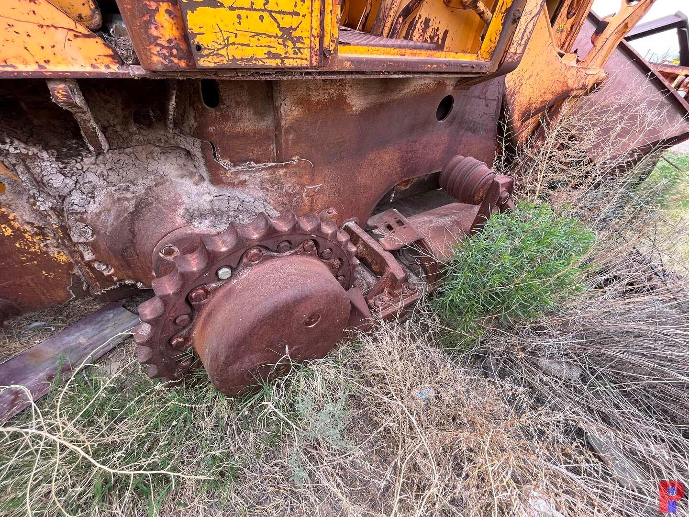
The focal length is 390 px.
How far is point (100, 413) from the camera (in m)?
1.350
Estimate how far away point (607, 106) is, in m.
2.308
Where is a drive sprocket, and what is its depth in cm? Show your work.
Position in the image: (221, 267)
Edges: (134, 331), (333, 222)
Size in pixels = √((333 − 134)² + (331 − 222)²) = 227 px
Actual size ≈ 68.4 cm
Distance = focal length × actual size ÷ size in pixels = 390 × 68.4 ÷ 227 = 117.5 cm
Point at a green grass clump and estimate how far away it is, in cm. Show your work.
Position in the image: (515, 267)
Edges: (438, 309), (588, 229)
Size in pixels = √((588 − 438)² + (309 − 229)²) = 170 px
Actual size ≈ 70.2 cm
Distance = focal length × actual size ÷ size in pixels = 390 × 70.2 ÷ 170 = 161.0 cm
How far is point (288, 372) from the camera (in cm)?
136.9
